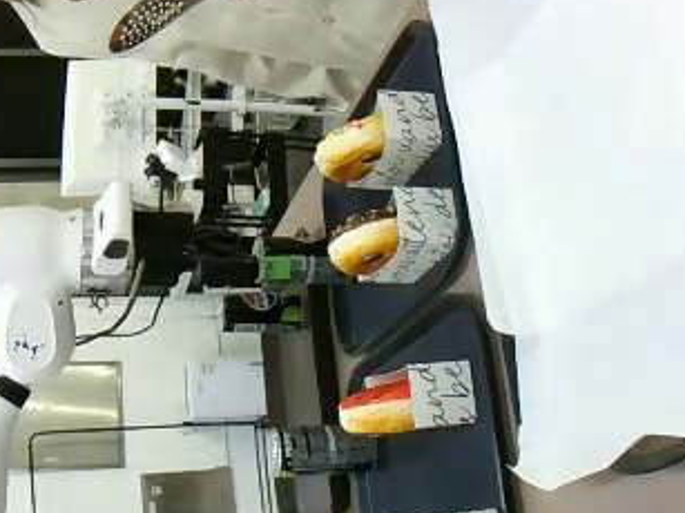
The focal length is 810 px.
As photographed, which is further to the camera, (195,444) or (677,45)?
(195,444)

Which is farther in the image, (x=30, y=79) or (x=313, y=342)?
(x=30, y=79)

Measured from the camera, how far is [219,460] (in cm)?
399.3

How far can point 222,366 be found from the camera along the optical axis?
405.5cm

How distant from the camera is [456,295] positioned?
67.6 cm

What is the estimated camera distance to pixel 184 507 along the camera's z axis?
388.8 centimetres

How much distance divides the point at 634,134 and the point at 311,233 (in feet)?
2.267

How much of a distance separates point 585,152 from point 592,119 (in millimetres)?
21

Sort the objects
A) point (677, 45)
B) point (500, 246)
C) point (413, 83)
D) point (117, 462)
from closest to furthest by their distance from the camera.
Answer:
1. point (677, 45)
2. point (500, 246)
3. point (413, 83)
4. point (117, 462)

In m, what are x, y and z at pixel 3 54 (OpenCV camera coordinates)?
(-1.864, -1.146, 4.110)

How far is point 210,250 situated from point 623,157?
19.36 inches

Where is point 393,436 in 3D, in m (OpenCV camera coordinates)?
(0.050, 0.180, 0.796)

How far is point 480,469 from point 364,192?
1.211 ft

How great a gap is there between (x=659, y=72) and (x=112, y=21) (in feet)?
1.956

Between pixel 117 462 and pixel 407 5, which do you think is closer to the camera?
pixel 407 5

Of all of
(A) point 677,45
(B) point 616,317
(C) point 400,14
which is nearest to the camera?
(A) point 677,45

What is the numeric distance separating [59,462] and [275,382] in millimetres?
2891

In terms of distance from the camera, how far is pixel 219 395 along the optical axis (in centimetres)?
403.5

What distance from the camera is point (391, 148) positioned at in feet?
2.291

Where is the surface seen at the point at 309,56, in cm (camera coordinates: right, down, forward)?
(-4.1, -22.9, 90.7)

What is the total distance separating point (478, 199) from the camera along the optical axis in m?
0.577

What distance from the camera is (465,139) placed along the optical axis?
60.4cm

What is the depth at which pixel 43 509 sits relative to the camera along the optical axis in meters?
3.647
